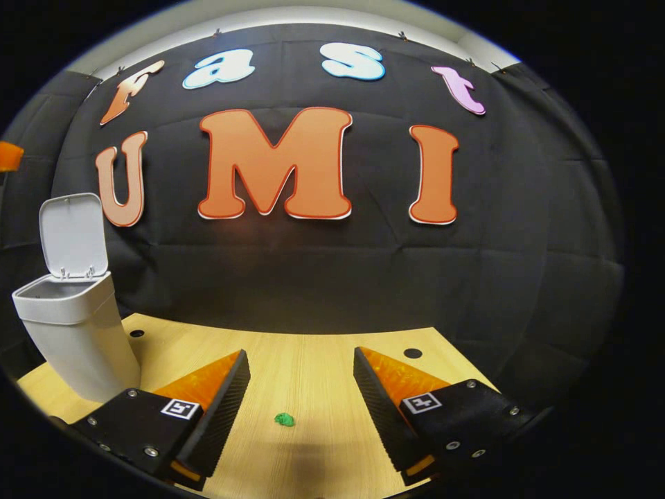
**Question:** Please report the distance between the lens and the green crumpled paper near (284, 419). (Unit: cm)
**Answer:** 26.6 centimetres

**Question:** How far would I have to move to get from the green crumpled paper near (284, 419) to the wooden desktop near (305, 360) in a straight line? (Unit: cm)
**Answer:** 20.1 centimetres

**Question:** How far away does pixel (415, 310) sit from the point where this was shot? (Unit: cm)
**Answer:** 59.1 centimetres

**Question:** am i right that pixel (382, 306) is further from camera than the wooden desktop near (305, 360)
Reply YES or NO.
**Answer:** YES

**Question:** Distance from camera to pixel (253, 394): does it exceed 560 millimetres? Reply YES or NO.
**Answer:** NO

